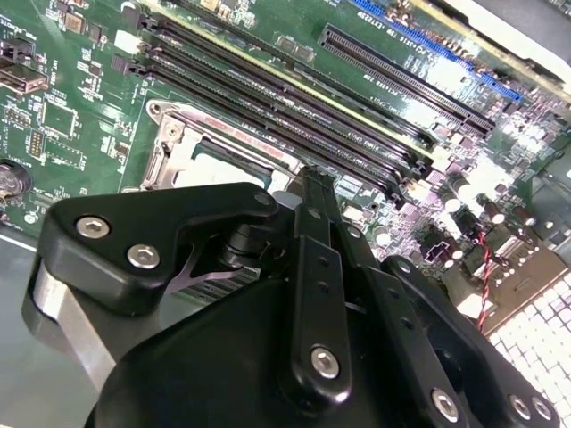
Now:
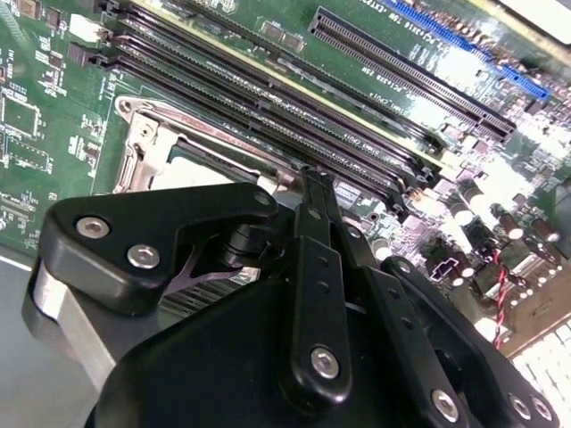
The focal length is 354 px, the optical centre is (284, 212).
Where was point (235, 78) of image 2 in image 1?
[254, 84]
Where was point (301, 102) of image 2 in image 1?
[311, 104]
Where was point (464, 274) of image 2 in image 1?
[454, 256]
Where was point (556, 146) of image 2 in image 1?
[530, 142]
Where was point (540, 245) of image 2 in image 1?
[520, 230]
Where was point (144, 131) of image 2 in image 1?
[172, 131]
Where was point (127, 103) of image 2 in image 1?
[156, 107]
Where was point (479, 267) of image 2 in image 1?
[467, 251]
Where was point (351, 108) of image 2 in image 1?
[355, 109]
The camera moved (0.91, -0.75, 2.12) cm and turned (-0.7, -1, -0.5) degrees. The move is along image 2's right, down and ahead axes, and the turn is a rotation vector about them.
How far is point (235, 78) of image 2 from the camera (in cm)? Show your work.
In image 1: (254, 84)
Lens distortion: small
With the camera's turn undone = (254, 84) rotated by (0.7, 1, 0.5) degrees = (261, 79)
Disparity in x = 261 - 235 = 26 px
Pixels from centre = 261 - 284 = -23 px
Depth = (focal length · move right - pixels from centre · move ahead) / disparity = (354 · 0.91 - (-23) · 2.12) / 26 = (322.14 - (-48.76)) / 26 = 370.9 / 26 = 14.3 cm
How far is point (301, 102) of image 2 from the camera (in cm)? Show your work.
In image 1: (311, 104)
Lens distortion: small
With the camera's turn undone = (311, 104) rotated by (0.7, 1, 0.5) degrees = (318, 99)
Disparity in x = 318 - 301 = 17 px
Pixels from centre = 318 - 284 = 34 px
Depth = (focal length · move right - pixels from centre · move ahead) / disparity = (354 · 0.91 - 34 · 2.12) / 17 = (322.14 - 72.08) / 17 = 250.06 / 17 = 14.7 cm
